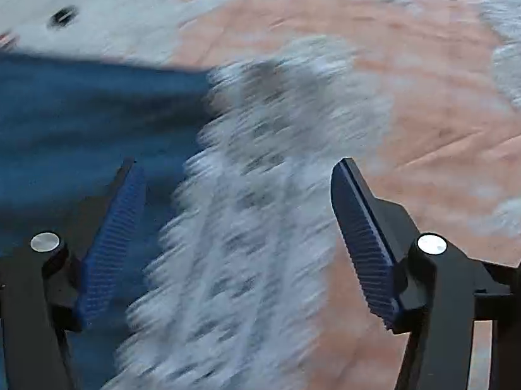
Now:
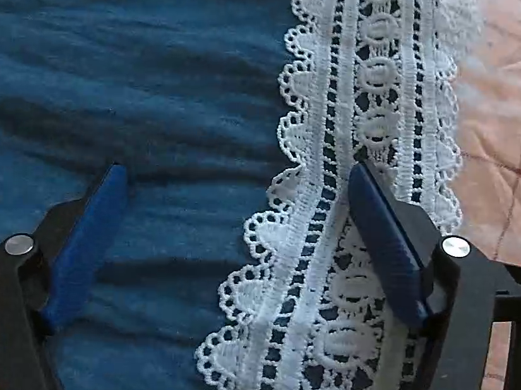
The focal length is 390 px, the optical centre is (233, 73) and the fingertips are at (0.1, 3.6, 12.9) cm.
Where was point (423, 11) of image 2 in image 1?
[307, 127]
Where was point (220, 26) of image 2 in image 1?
[150, 155]
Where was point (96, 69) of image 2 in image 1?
[57, 197]
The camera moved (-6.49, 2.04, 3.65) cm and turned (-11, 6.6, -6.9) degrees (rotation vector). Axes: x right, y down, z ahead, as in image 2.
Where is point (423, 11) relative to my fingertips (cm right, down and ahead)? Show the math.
In image 1: (307, 127)
Lens distortion: too large to triangulate
Estimated depth: about 14.0 cm
Right of the camera: about 7.5 cm
Down from the camera: about -2.5 cm
From the fingertips = (right, down, depth) - fingertips = (7.5, -2.5, 14.0) - (0.1, 3.6, 12.9) = (7.4, -6.1, 1.1) cm
If I closed now, would that point be between the fingertips? no
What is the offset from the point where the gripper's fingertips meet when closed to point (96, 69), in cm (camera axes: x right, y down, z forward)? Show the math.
In image 1: (57, 197)
Lens distortion: too large to triangulate
Estimated depth: about 13.5 cm
Right of the camera: about -5.0 cm
Down from the camera: about -0.2 cm
From the fingertips = (right, down, depth) - fingertips = (-5.0, -0.2, 13.5) - (0.1, 3.6, 12.9) = (-5.1, -3.8, 0.6) cm
If I closed now, would that point be between the fingertips? no
